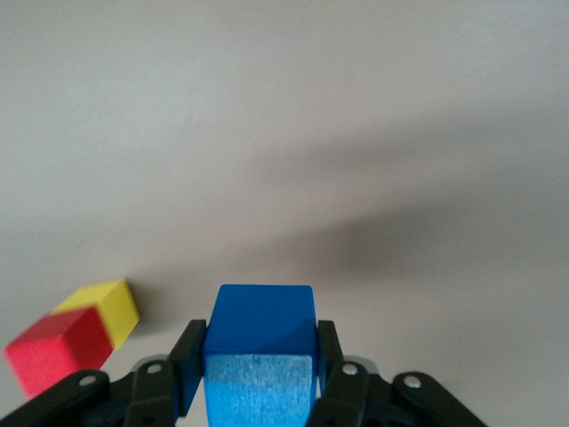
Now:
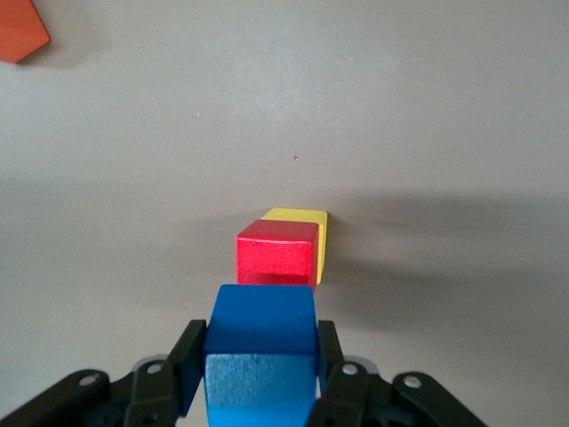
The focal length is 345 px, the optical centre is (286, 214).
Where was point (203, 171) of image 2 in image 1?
[8, 277]
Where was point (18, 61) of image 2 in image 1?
out of view
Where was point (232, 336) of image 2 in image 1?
moved
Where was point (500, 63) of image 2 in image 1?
[209, 135]
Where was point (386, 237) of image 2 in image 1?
[180, 290]
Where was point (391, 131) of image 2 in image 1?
[149, 206]
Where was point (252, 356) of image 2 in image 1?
moved
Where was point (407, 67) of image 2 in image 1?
[140, 154]
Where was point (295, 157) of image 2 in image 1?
[81, 247]
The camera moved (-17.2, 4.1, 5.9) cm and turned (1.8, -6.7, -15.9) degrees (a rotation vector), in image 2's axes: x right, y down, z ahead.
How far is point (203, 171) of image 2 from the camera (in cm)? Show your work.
Same point in image 1: (8, 277)
Lens distortion: small
Corrected for the turn = (8, 277) rotated by (-1.8, 6.7, 15.9) degrees = (61, 215)
Parallax in x = 61 - 203 = -142 px
Pixels from centre = 61 - 286 = -225 px
Depth = (focal length × move right - pixels from centre × move ahead) / parallax = (345 × (-17.2) - (-225) × 5.9) / (-142) = (-5934 - (-1327.5)) / (-142) = -4606.5 / (-142) = 32.4 cm
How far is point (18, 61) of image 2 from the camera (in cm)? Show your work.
Same point in image 1: out of view, so can't triangulate
Depth ≈ 32.6 cm
